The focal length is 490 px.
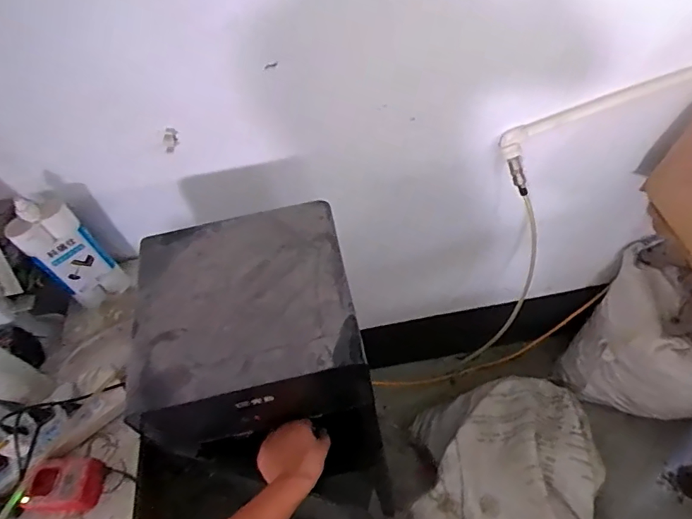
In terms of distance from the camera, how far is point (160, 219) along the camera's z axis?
3.709 feet

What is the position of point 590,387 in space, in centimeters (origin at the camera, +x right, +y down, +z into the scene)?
(72.5, 38.0, 142.4)

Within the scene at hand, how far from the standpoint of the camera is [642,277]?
121.0 centimetres

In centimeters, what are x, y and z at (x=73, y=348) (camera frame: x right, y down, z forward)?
(-51.8, 17.0, 93.9)

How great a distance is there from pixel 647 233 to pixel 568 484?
0.674 meters

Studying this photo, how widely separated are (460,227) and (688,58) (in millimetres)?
517

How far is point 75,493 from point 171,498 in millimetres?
288

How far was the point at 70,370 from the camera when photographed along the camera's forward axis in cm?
91.4

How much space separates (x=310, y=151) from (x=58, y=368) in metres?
0.614

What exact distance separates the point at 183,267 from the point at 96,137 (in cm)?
27.6

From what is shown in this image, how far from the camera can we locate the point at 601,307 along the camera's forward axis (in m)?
1.362

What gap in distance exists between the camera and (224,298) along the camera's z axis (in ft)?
2.276

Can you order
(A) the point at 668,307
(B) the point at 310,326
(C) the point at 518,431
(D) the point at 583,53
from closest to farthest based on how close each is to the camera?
(B) the point at 310,326 < (D) the point at 583,53 < (A) the point at 668,307 < (C) the point at 518,431

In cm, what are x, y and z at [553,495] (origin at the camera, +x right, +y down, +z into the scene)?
(51.2, 58.2, 118.6)

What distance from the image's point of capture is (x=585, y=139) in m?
1.051

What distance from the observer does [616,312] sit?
1260 mm

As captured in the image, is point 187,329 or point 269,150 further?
point 269,150

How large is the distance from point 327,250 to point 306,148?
10.93 inches

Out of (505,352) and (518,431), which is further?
(505,352)

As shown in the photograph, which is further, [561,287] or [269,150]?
[561,287]

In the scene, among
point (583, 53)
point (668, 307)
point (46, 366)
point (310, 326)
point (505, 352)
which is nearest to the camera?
point (310, 326)

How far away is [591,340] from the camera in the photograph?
1.360 m

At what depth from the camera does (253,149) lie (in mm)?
857
